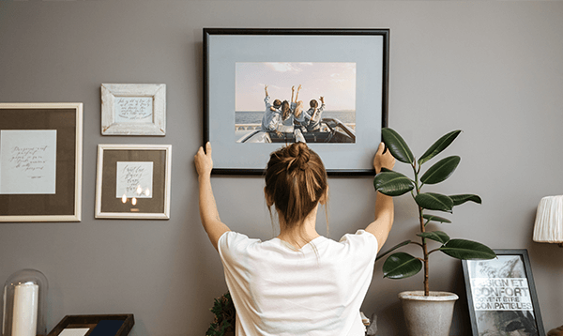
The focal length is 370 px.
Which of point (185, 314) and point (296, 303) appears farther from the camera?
point (185, 314)

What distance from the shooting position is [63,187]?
1.61 metres

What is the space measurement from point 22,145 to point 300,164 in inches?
52.0

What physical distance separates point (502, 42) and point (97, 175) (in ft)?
6.17

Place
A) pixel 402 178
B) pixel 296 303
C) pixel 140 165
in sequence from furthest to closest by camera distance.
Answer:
pixel 140 165 > pixel 402 178 > pixel 296 303

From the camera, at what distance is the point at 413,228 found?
1.61m

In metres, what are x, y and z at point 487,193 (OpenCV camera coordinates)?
(0.91, 0.11, 1.62)

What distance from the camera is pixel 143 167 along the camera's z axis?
5.25 ft

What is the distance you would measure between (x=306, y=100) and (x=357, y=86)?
229 mm

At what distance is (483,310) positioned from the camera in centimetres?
149

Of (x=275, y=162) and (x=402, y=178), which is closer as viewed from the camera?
(x=275, y=162)

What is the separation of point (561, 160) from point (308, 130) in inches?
44.6

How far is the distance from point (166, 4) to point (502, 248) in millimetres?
1830

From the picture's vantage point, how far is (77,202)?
5.23 ft

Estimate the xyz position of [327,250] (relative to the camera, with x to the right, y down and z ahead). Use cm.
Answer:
(13, 23, 103)

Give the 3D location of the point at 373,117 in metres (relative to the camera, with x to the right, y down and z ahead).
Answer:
(0.40, -0.22, 1.60)

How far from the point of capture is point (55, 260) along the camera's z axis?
159 centimetres

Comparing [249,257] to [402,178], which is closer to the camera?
[249,257]

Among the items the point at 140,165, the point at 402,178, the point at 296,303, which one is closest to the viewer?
the point at 296,303

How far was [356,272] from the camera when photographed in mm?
1068

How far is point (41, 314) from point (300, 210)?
1279 millimetres

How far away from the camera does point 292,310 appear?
1.02m

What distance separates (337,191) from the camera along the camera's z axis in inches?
63.6
